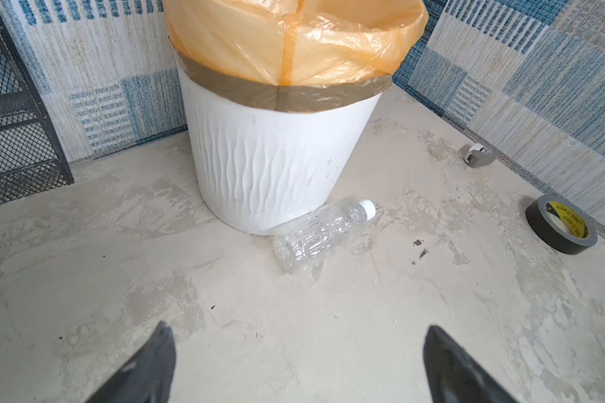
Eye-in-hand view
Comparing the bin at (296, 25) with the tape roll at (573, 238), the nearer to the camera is the bin.
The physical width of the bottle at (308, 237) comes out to 5 cm.
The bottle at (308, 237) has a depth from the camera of 38 cm.
